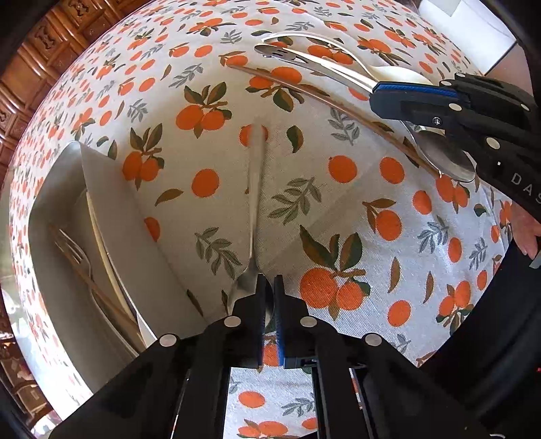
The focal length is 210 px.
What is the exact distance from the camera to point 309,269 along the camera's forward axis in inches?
5.12

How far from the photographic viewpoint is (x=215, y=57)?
14.9 cm

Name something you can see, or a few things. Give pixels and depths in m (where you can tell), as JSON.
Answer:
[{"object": "grey organizer tray", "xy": [142, 243], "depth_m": 0.119}, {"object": "fork", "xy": [79, 250]}, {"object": "small steel spoon", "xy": [253, 203], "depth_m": 0.136}]

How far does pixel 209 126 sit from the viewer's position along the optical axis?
5.60 inches

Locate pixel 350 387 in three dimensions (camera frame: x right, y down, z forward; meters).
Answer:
(0.024, 0.046, 0.044)

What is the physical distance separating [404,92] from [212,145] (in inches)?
5.19

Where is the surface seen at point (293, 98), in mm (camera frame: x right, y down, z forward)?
(19, -103, 140)

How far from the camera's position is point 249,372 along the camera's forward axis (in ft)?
0.417

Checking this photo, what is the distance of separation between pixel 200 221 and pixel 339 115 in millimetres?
130

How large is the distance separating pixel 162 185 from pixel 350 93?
0.169 meters

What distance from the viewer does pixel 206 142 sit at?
0.463ft

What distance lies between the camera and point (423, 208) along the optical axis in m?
0.127

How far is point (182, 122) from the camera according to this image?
14.4 cm

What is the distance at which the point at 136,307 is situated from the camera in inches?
3.14

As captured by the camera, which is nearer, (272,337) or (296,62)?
(296,62)

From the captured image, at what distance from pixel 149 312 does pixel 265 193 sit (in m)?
0.100

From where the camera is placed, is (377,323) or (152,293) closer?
(152,293)

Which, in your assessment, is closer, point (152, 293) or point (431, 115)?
point (431, 115)
